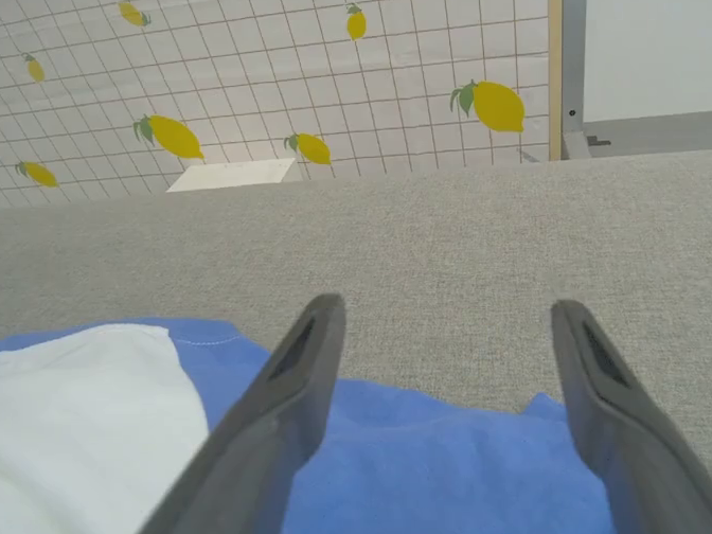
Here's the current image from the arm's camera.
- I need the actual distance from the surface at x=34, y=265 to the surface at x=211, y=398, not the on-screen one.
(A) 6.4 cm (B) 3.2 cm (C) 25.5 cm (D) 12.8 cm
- C
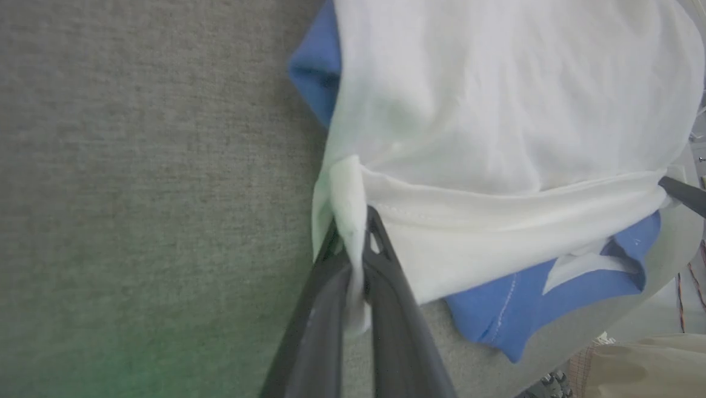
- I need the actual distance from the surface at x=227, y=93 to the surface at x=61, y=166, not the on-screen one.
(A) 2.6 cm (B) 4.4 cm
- B
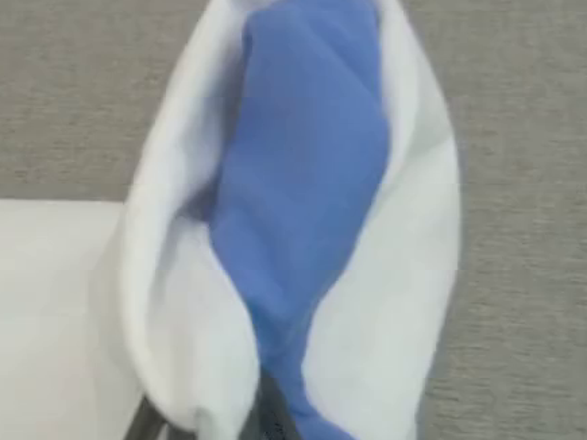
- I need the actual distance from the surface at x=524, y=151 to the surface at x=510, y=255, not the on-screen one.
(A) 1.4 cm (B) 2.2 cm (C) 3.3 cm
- C
